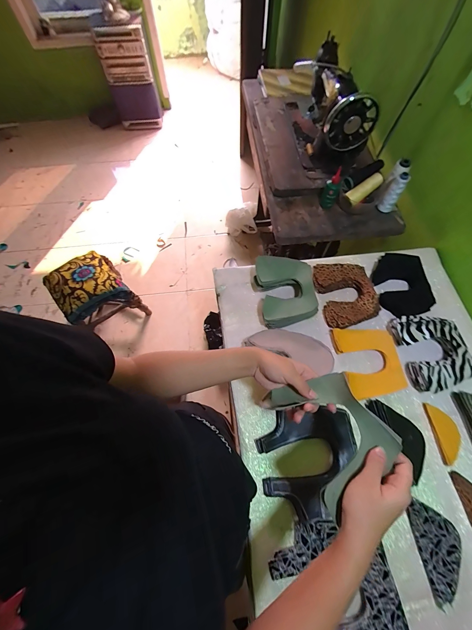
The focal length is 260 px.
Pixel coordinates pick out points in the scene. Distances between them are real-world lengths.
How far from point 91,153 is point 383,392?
2.673 metres

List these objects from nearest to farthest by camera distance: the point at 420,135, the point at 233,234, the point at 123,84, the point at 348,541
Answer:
the point at 348,541
the point at 420,135
the point at 233,234
the point at 123,84

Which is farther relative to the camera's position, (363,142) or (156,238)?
(156,238)

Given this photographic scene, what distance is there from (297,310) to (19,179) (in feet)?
8.648

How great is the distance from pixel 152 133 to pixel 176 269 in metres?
1.510

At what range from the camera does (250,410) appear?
0.556m

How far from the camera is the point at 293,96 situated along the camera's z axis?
1039 mm

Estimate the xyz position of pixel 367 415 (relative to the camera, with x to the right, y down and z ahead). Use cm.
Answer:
(17.5, 13.4, 34.6)

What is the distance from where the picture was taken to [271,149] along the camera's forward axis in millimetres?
889

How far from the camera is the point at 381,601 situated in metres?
0.406

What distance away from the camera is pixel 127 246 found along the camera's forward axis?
1.698 metres

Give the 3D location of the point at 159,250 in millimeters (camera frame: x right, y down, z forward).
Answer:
(-496, -419, 1700)

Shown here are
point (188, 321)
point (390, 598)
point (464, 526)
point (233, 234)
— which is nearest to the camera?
point (390, 598)

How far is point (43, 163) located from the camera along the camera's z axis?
7.130ft

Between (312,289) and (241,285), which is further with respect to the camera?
(241,285)

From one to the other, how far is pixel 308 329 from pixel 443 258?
43.5 cm

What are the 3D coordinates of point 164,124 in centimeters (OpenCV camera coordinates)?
(-62.2, -164.6, 225.1)

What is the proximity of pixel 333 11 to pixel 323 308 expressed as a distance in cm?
137.2

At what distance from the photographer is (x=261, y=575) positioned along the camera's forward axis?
1.411 feet

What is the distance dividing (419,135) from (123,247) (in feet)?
5.189

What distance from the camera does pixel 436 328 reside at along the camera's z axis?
1.903 ft

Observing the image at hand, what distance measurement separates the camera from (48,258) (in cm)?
169.7
